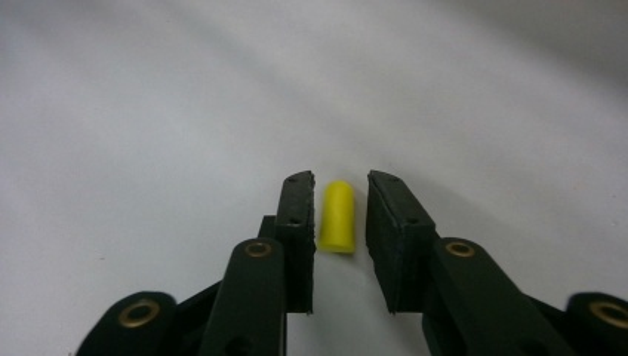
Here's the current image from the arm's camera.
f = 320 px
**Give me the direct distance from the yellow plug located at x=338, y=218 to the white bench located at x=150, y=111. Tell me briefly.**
The distance is about 0.099m.

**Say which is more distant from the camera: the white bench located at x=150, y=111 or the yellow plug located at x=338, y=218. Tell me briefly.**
The white bench.

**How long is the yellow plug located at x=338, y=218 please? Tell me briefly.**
It comes to about 0.024m.

